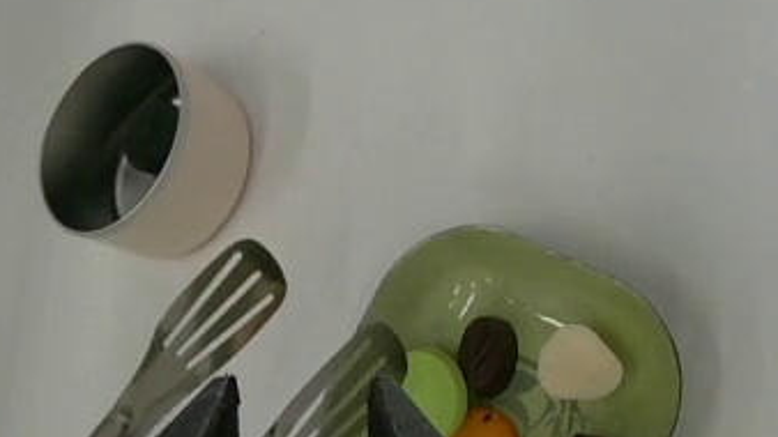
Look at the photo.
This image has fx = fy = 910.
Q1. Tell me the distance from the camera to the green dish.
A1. 0.404 meters

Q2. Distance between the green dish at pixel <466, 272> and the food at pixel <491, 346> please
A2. 0.035 meters

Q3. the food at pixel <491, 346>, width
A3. 0.025 meters

